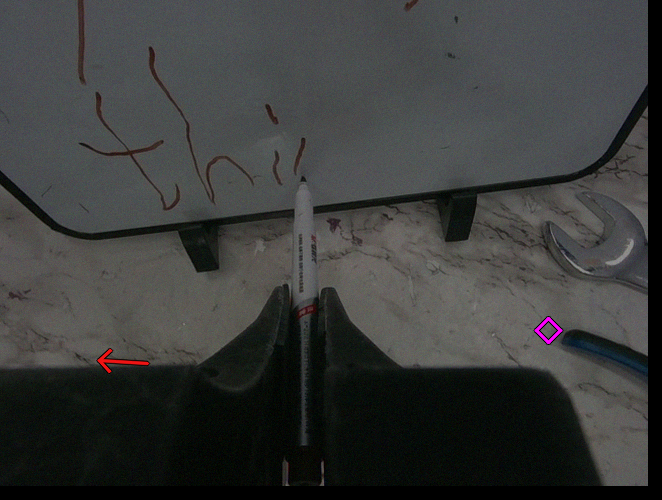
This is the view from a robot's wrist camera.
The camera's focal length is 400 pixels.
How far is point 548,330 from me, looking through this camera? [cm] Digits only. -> 21.2
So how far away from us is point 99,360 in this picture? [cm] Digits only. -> 22.9
